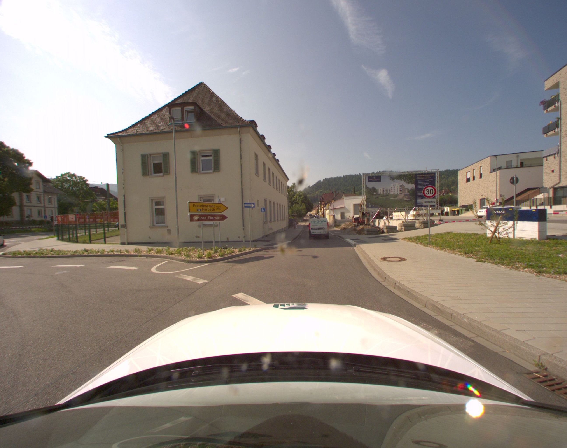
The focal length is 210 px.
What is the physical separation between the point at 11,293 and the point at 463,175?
70.3m

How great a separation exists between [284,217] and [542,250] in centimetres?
2933

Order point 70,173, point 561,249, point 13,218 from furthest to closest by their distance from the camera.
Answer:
1. point 70,173
2. point 13,218
3. point 561,249

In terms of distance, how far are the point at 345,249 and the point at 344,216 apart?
49.9 metres

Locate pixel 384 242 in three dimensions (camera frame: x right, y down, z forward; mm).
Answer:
(5256, 1067, 11557)

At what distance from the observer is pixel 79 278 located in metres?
6.40

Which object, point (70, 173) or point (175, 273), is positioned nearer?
point (175, 273)

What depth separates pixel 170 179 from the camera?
16.7 m

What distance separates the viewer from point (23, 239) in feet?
88.1

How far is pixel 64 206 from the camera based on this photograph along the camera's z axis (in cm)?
6915

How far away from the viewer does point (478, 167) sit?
45430 millimetres

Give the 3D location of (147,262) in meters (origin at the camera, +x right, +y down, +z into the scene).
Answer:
(-5.78, 1.63, 8.77)

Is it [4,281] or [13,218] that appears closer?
[4,281]

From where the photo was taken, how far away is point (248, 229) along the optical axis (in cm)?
1622

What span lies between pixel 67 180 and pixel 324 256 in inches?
3808

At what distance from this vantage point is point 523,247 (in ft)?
22.4

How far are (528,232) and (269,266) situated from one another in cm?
1008

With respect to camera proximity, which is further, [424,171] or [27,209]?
[27,209]

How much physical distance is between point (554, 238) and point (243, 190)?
1593 cm

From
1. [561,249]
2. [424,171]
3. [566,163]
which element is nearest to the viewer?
[561,249]

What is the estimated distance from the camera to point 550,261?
507cm

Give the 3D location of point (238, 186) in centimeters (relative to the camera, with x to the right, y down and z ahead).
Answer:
(-376, -269, 1613)

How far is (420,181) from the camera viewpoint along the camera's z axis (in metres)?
19.2
